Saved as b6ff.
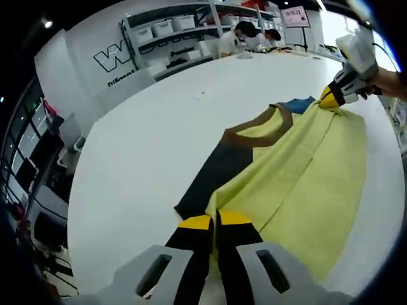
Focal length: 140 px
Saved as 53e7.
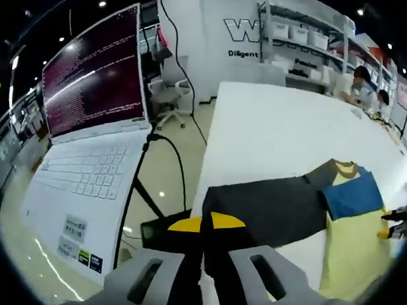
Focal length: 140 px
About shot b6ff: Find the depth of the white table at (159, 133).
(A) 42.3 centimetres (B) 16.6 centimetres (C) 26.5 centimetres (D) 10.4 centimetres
(C) 26.5 centimetres
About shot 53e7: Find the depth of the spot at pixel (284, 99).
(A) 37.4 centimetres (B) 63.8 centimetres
(B) 63.8 centimetres
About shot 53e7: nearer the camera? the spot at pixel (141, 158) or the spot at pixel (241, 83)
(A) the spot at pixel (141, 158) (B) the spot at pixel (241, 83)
(A) the spot at pixel (141, 158)
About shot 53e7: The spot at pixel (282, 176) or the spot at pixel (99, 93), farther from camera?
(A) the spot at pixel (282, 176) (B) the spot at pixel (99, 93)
(A) the spot at pixel (282, 176)
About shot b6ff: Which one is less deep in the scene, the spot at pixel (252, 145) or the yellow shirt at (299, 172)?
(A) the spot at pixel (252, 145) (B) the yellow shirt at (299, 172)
(B) the yellow shirt at (299, 172)
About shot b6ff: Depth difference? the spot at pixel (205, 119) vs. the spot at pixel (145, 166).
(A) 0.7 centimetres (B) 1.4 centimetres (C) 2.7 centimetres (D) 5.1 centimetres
(D) 5.1 centimetres
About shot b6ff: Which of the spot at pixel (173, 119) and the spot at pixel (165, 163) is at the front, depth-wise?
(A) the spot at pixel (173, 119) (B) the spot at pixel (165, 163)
(B) the spot at pixel (165, 163)
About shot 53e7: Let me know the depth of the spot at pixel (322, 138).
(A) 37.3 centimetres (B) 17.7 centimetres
(A) 37.3 centimetres
